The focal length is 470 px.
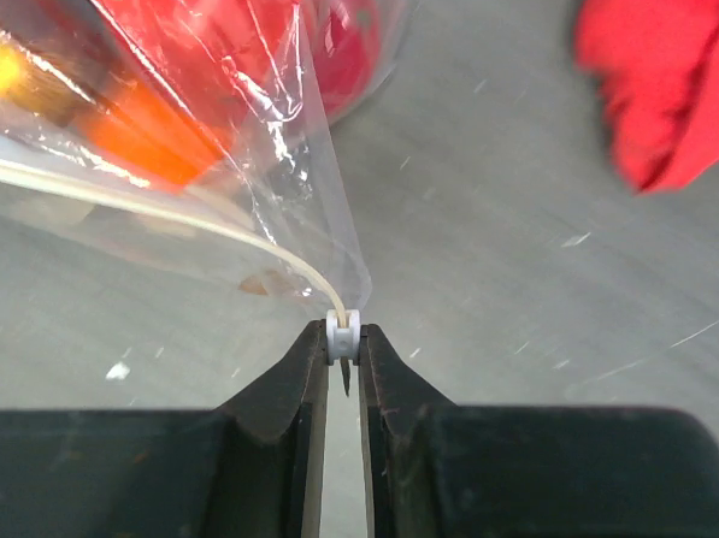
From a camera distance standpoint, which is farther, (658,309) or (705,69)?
(658,309)

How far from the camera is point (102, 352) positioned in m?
0.264

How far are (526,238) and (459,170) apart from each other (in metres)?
0.055

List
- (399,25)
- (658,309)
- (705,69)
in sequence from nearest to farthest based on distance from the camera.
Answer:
(705,69), (399,25), (658,309)

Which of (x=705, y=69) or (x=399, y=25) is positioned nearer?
(x=705, y=69)

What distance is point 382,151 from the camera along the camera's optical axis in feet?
0.857

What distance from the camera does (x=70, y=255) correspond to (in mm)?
259

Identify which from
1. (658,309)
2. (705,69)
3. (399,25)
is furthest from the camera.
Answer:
(658,309)

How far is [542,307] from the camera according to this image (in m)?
0.274

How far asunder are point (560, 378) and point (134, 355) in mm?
247

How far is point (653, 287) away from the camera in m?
0.275

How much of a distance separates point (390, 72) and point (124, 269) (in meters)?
0.182

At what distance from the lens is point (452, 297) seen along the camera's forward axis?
0.271 metres

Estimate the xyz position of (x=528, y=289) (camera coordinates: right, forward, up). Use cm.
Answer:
(9.6, 27.2, -1.2)

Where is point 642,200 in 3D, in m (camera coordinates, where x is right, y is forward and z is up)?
(0.161, 0.270, 0.039)

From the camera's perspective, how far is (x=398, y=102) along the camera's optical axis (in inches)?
10.21

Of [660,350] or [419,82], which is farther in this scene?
[660,350]

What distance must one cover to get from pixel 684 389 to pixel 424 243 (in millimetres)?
180

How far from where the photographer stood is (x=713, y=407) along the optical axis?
11.17 inches

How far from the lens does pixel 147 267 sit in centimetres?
26.0

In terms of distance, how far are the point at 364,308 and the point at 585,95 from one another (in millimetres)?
170

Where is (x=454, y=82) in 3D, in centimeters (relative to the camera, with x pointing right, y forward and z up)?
(5.2, 26.0, 10.2)
